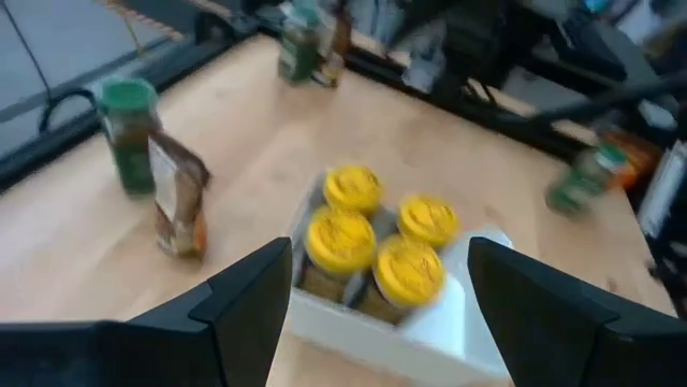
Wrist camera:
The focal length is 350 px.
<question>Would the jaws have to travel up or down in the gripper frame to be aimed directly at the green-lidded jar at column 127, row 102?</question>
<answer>For pointing at the green-lidded jar at column 127, row 102, the required vertical shift in the tool frame is up.</answer>
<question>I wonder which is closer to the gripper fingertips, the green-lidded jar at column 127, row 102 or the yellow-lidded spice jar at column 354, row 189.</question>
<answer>Nearer: the yellow-lidded spice jar</answer>
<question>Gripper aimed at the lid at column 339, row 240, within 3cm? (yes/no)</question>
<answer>no</answer>
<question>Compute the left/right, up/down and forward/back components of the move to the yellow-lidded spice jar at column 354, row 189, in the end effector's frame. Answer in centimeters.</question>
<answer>Move 0.4cm to the left, 3.1cm down and 15.7cm forward.</answer>
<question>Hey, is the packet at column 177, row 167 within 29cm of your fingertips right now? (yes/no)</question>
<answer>yes</answer>
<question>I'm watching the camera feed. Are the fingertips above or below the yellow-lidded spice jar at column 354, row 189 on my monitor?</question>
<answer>The fingertips appear below the yellow-lidded spice jar at column 354, row 189 in the picture.</answer>
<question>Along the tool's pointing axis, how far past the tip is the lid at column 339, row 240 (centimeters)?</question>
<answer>11.0cm ahead.</answer>
